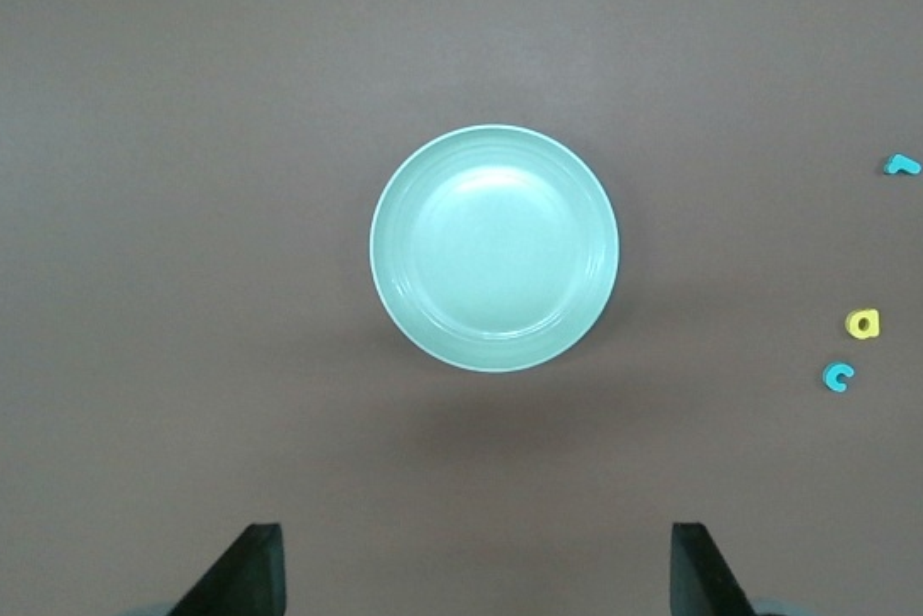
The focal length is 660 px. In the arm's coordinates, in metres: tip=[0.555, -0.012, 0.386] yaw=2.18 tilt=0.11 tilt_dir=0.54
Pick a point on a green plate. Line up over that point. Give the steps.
Green plate: pixel (494, 250)
Going straight down, the gripper lands at: (511, 274)
Gap right in the picture ≈ -0.014 m
Gap up in the picture ≈ 0.021 m
Picture right, in the arm's axes = (cos(yaw), sin(yaw)) = (cos(2.18), sin(2.18)) = (-0.572, 0.820)
Picture up, in the arm's axes = (-sin(yaw), cos(yaw)) = (-0.820, -0.572)
Move = gap right · picture right + gap up · picture up = -0.014 · (-0.572, 0.820) + 0.021 · (-0.820, -0.572) = (-0.009, -0.023) m
New position = tip + move = (0.555, -0.012) + (-0.009, -0.023) = (0.546, -0.035) m
Distance to move = √((-0.009)² + (-0.023)²) = 0.025 m
Lined up to begin with (within 0.02 m)? 0.025 ≥ 0.02, so no
